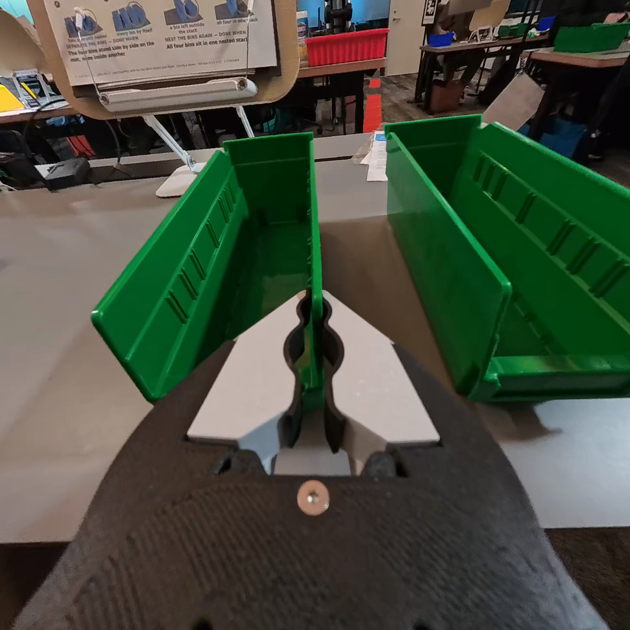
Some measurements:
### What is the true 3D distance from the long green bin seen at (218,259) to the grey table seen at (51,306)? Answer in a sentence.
From the long green bin seen at (218,259) to the grey table seen at (51,306) it is 0.21 m.

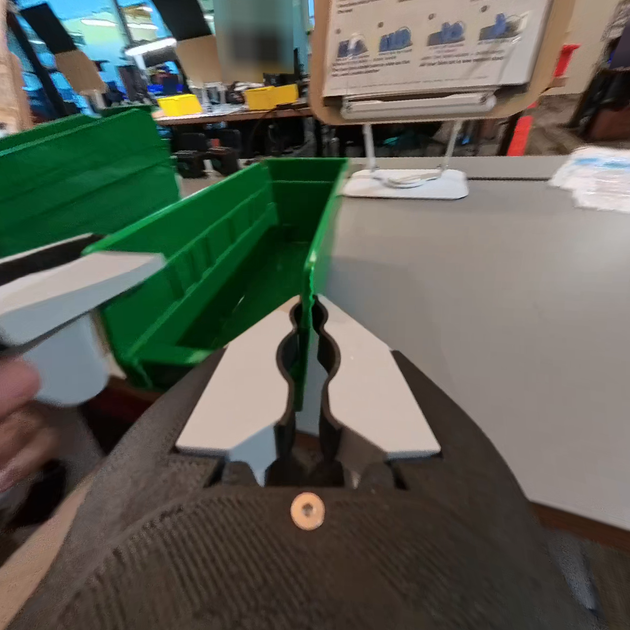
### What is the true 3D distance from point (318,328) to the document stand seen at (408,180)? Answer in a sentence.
From point (318,328) to the document stand seen at (408,180) it is 0.54 m.

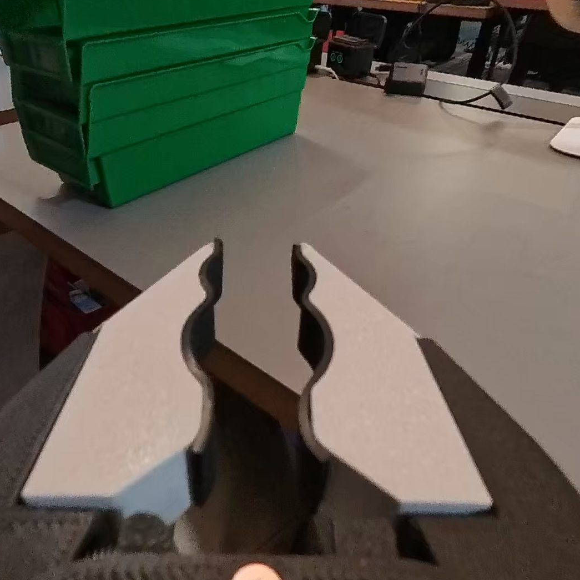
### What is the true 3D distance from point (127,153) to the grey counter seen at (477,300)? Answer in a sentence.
From point (127,153) to the grey counter seen at (477,300) it is 0.29 m.

